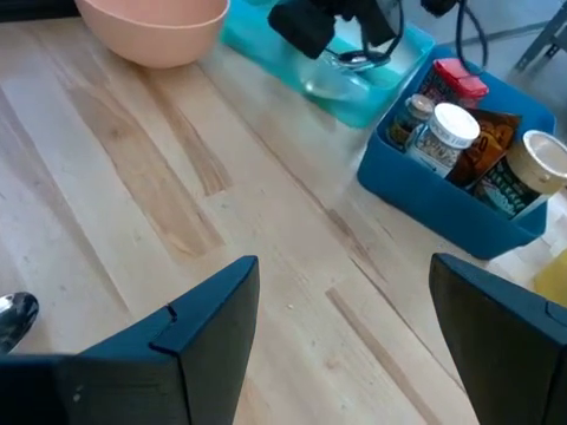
<question>Suppose the white-capped jar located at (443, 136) and the tan lid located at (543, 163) swapped positions. From the camera's view, which side of the tan lid would the white-capped jar sit on, right or left?</question>
<answer>right</answer>
<question>Tapping the white-capped jar on its right side as the camera sees it: will that move the white-capped jar away from the tan lid?</question>
<answer>yes</answer>
<question>If this photo were cut into a left photo and a right photo, which one, right or left, would the pink bowl located at (160, 33) mostly be missing from?</question>
<answer>right</answer>
<question>To tow the blue bin located at (438, 204) toward the nearer side edge of the picture, do you pull it right?</question>
<answer>yes</answer>
